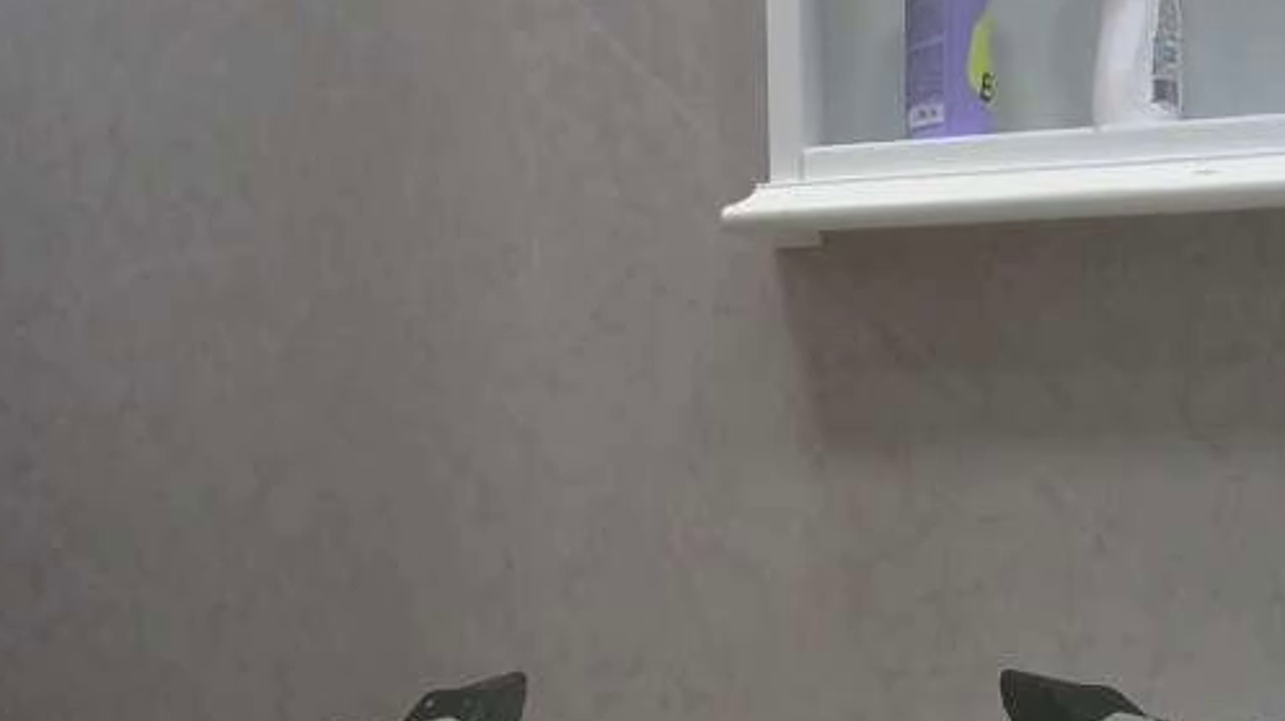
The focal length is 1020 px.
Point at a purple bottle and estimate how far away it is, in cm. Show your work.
Position in the image: (947, 68)
Edges: (906, 20), (986, 20)
Size in pixels = 986 - 906 = 80 px
Real size: about 3.5 cm
Distance from the camera = focal length * real size / size in pixels = 1020 * 3.5 / 80 = 44.6 cm
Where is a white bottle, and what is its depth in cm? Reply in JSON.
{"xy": [1136, 71], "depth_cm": 43.5}
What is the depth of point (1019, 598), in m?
0.615
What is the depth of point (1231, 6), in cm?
48.9
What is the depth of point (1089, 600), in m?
0.602
